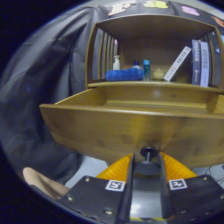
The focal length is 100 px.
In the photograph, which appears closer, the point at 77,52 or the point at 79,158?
the point at 77,52

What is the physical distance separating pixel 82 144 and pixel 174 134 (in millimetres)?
177

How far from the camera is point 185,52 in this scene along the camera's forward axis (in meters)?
0.31

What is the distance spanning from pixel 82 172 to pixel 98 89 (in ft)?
2.87

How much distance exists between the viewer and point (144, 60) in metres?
0.49

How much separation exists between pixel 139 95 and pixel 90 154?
344 mm

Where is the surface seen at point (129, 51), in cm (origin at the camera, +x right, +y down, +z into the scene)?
(7.4, -47.2, 57.7)

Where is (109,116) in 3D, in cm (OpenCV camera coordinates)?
(-0.4, 0.7, 14.1)

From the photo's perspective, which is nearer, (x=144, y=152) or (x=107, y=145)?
(x=144, y=152)

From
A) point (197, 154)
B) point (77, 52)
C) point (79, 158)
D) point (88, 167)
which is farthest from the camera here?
point (79, 158)

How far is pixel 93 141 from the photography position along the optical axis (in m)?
0.18

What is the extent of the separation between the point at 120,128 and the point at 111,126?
14 mm

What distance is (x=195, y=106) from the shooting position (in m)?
0.34

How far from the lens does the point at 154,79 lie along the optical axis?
513 mm

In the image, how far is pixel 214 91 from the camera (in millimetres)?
211

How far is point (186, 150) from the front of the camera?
11.1cm

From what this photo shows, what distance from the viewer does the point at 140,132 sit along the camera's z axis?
0.13 m
